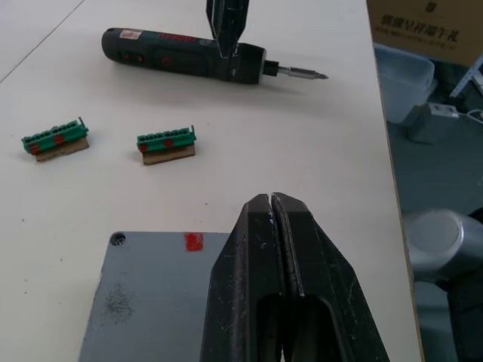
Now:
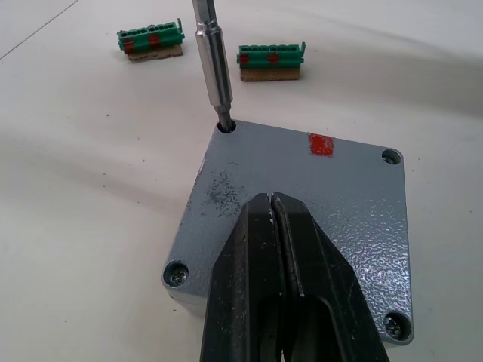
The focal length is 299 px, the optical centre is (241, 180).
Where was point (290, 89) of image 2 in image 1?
[188, 165]
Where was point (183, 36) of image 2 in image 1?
[86, 130]
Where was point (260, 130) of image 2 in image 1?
[146, 237]
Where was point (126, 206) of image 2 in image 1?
[49, 308]
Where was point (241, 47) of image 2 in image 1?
[138, 138]
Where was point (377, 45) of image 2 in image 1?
[259, 111]
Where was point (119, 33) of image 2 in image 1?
[23, 140]
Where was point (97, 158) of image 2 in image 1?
[16, 267]
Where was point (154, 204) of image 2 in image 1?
[75, 300]
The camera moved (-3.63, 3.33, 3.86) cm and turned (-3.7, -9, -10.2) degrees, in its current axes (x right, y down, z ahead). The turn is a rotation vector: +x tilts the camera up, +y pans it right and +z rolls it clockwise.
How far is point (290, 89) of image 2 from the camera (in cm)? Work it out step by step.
Match in image 1: (188, 165)
Lens distortion: small
Without the rotation = (188, 165) rotated by (3.7, 9, 10.2) degrees = (240, 141)
Parallax in y = 141 - 89 = 52 px
Pixels from centre = 141 - 180 = -39 px
Depth = (focal length · move down - pixels from centre · move ahead) / parallax = (299 · 3.33 - (-39) · 3.86) / 52 = (995.67 - (-150.54)) / 52 = 1146.21 / 52 = 22.0 cm
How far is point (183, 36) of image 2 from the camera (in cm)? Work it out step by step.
Match in image 1: (86, 130)
Lens distortion: small
Without the rotation = (86, 130) rotated by (3.7, 9, 10.2) degrees = (152, 92)
Parallax in y = 92 - 36 = 56 px
Pixels from centre = 92 - 180 = -88 px
Depth = (focal length · move down - pixels from centre · move ahead) / parallax = (299 · 3.33 - (-88) · 3.86) / 56 = (995.67 - (-339.68)) / 56 = 1335.35 / 56 = 23.8 cm
